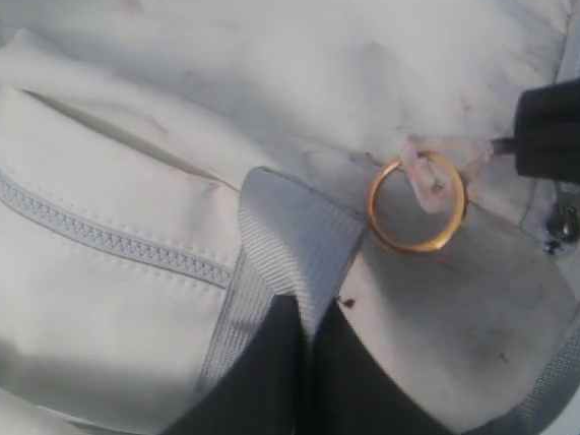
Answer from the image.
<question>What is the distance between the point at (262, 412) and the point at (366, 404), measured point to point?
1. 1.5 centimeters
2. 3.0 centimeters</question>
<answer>1</answer>
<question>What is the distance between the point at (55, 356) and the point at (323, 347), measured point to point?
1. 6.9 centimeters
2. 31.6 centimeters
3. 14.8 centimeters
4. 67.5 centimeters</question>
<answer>3</answer>
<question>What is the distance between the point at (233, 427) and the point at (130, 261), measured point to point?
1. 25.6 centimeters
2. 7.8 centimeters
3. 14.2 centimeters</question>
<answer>3</answer>
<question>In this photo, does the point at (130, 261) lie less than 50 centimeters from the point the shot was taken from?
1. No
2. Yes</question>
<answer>2</answer>
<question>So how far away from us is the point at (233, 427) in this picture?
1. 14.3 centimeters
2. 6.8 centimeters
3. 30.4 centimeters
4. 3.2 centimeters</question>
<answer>2</answer>
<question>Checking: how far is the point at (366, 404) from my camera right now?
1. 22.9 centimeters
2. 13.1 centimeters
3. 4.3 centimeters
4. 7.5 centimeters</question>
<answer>4</answer>
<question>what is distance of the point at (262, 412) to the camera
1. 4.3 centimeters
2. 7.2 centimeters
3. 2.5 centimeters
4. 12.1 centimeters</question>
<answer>2</answer>
